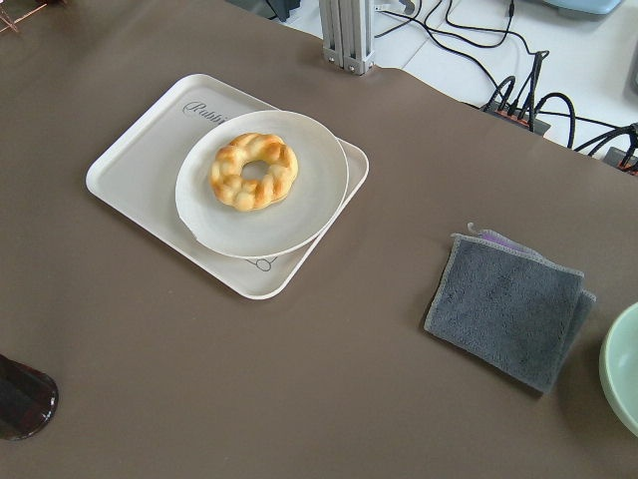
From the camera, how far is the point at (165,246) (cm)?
It's about 52.9cm away.
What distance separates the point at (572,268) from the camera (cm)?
Roughly 46.2cm.
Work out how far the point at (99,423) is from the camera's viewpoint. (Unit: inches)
17.6in.
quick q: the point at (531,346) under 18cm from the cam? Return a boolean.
false
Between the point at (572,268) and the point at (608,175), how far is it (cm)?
My estimate is 12.6cm.
